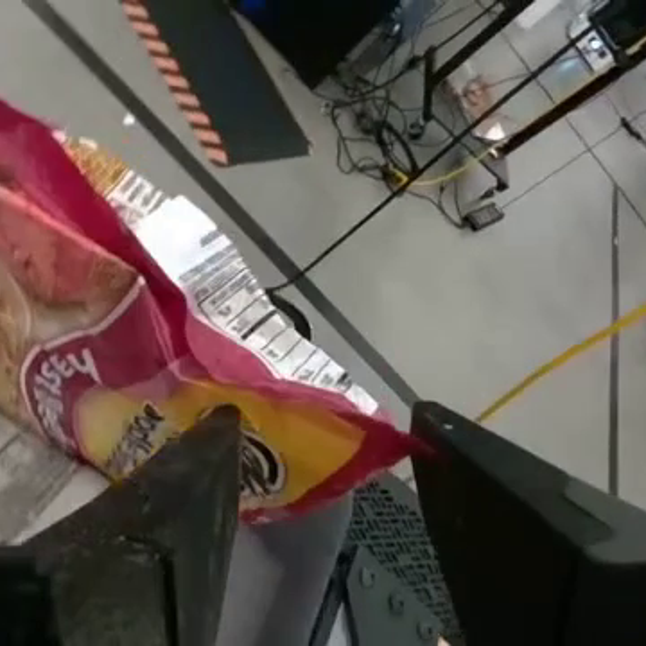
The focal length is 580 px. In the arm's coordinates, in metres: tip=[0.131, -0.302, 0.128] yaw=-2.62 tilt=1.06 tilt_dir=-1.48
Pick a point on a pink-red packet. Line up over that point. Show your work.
Pink-red packet: pixel (79, 366)
Spot straight below the gripper: (52, 549)
Offset right in the picture ≈ -0.034 m, ignoring height (the point only appears right of the landing spot because of the viewpoint)
Offset up in the picture ≈ 0.022 m
Picture right, in the arm's axes = (cos(yaw), sin(yaw)) = (cos(-2.62), sin(-2.62)) = (-0.867, -0.498)
Picture up, in the arm's axes = (-sin(yaw), cos(yaw)) = (0.498, -0.867)
Move = offset right · picture right + offset up · picture up = -0.034 · (-0.867, -0.498) + 0.022 · (0.498, -0.867) = (0.040, -0.002) m
Target = tip + move = (0.131, -0.302) + (0.040, -0.002) = (0.171, -0.304) m
Distance to move = √(0.040² + (-0.002)²) = 0.040 m
Lined up before moving (within 0.02 m)? 0.040 ≥ 0.02, so no
